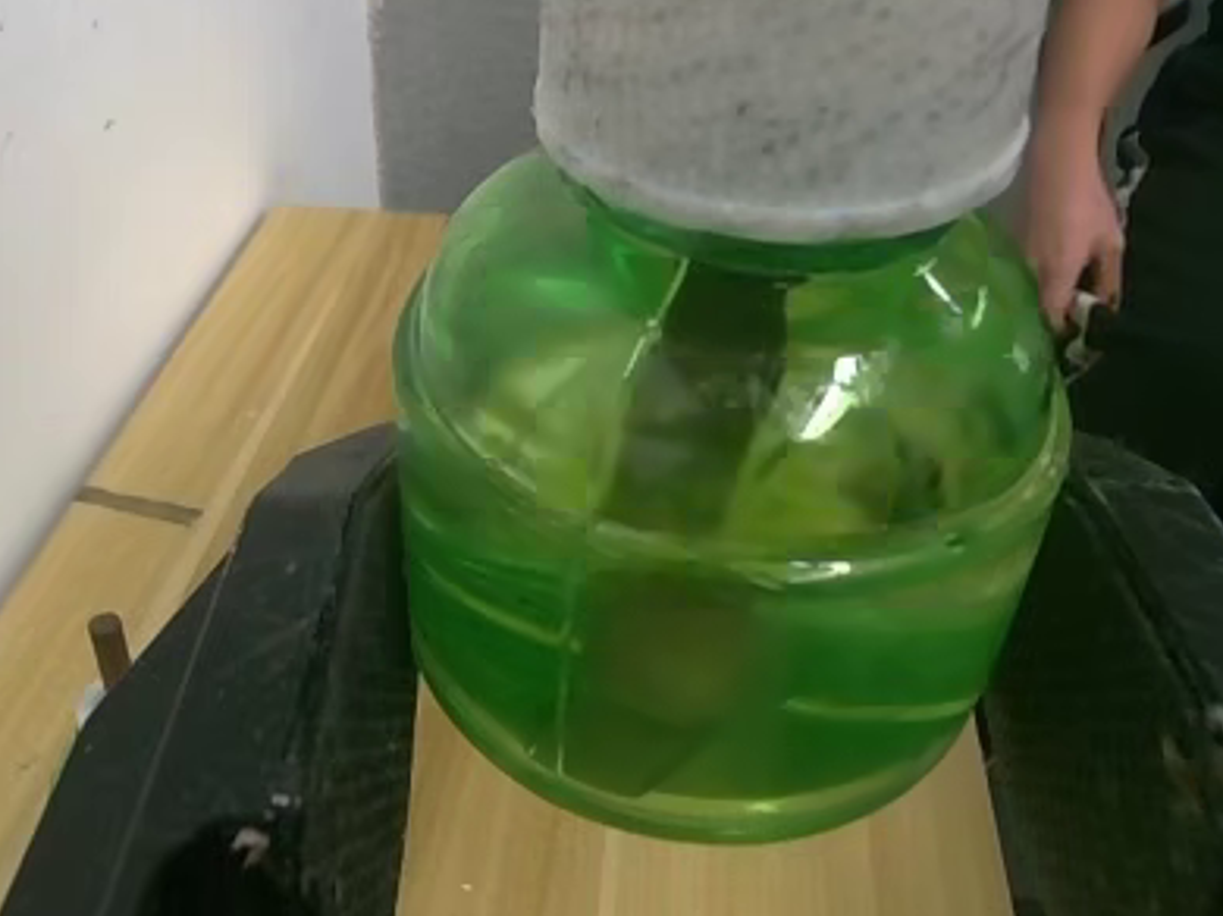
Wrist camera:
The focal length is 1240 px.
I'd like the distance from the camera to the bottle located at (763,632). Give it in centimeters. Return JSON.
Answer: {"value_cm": 6.8}
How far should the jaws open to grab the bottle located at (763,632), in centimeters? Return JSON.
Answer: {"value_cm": 3.7}
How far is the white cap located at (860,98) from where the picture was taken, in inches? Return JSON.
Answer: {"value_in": 2.3}
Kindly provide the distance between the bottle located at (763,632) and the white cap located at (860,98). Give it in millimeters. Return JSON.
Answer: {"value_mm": 29}
